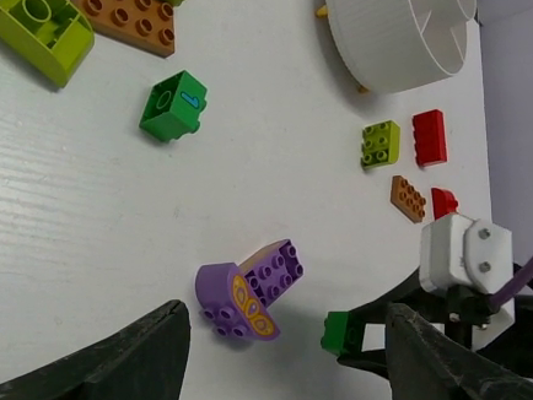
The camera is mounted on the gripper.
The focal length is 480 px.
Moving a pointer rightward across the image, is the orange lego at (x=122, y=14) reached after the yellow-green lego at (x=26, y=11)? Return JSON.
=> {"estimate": "yes"}
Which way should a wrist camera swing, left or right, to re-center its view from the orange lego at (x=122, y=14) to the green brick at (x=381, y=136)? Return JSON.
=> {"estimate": "right"}
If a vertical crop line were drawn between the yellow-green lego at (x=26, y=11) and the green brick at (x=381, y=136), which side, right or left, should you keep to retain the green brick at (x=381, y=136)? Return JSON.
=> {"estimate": "right"}
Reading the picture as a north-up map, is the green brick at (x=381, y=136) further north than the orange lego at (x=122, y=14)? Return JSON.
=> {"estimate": "no"}
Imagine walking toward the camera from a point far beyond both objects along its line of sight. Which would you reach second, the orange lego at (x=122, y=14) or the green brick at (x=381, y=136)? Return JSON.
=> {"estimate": "the orange lego"}
